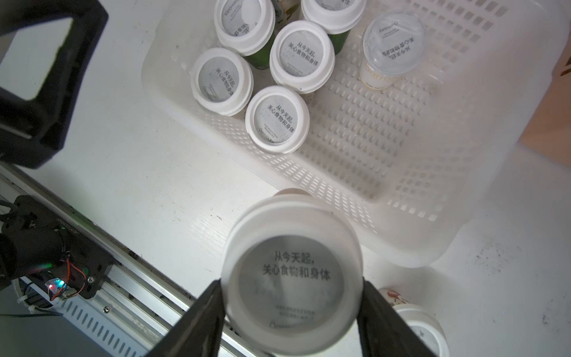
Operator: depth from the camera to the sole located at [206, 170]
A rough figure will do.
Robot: not in view
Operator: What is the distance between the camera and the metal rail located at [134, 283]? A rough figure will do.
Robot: 315 mm
